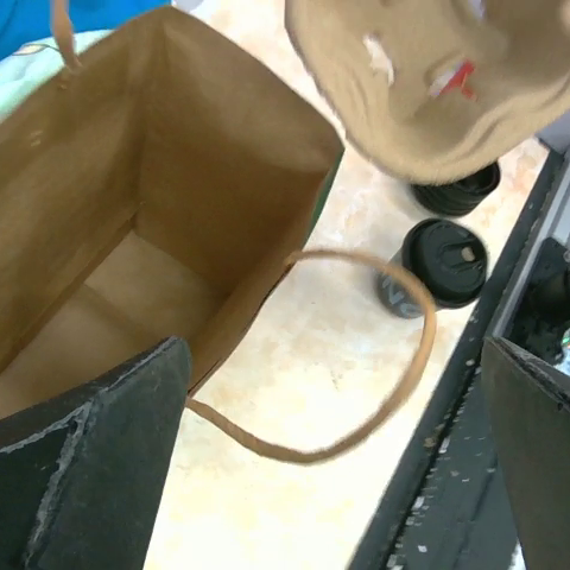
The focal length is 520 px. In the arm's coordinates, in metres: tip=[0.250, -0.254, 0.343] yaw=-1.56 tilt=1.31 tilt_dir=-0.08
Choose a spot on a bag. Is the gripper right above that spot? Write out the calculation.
Bag: pixel (93, 238)
Going straight down, the gripper lands at: (208, 458)
Offset right in the picture ≈ -0.109 m
Offset up in the picture ≈ 0.147 m
Picture right, in the arm's axes = (cos(yaw), sin(yaw)) = (cos(-1.56), sin(-1.56)) = (0.011, -1.000)
Picture up, in the arm's axes = (-sin(yaw), cos(yaw)) = (1.000, 0.011)
Move = offset right × picture right + offset up × picture up = -0.109 × (0.011, -1.000) + 0.147 × (1.000, 0.011) = (0.146, 0.111) m
Target = tip + move = (0.250, -0.254) + (0.146, 0.111) = (0.396, -0.143) m
Length of the move = √(0.146² + 0.111²) = 0.183 m
Lined up (within 0.02 m)? 0.183 ≥ 0.02, so no
